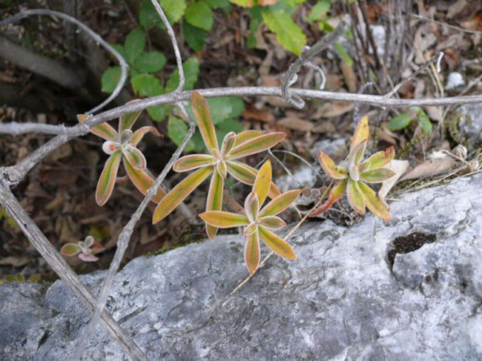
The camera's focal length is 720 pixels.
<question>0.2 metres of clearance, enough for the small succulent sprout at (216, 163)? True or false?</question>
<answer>True</answer>
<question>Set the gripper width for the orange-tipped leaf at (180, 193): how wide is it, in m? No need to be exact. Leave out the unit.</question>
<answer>0.01</answer>
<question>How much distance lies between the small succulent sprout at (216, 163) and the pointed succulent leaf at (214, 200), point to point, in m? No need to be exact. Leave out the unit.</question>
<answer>0.03</answer>
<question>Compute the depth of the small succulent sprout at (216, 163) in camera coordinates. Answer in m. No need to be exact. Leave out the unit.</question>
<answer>0.51</answer>
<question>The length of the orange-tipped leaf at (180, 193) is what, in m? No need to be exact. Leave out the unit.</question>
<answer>0.06</answer>
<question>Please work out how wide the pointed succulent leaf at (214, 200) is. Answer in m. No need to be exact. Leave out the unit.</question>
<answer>0.01</answer>
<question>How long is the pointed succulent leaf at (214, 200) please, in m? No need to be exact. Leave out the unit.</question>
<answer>0.05</answer>
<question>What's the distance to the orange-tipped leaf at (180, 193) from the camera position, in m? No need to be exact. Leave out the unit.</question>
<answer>0.51</answer>
